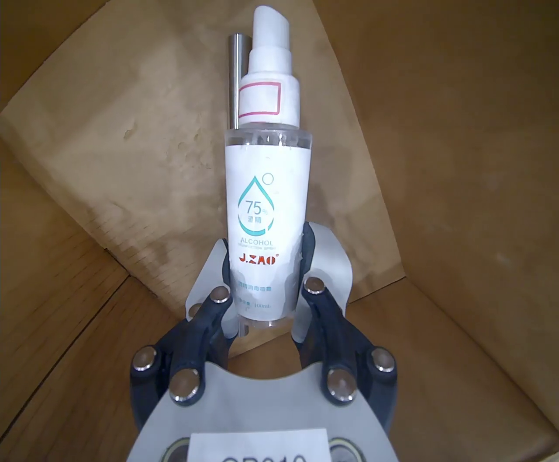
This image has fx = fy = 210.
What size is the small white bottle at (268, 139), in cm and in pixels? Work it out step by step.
True span: about 14.3 cm
Edge pixels: (268, 7), (268, 326)
Span in pixels = 326 - 7 = 319 px
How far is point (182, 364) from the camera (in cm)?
6.4
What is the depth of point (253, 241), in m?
0.095
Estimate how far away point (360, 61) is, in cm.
10.6
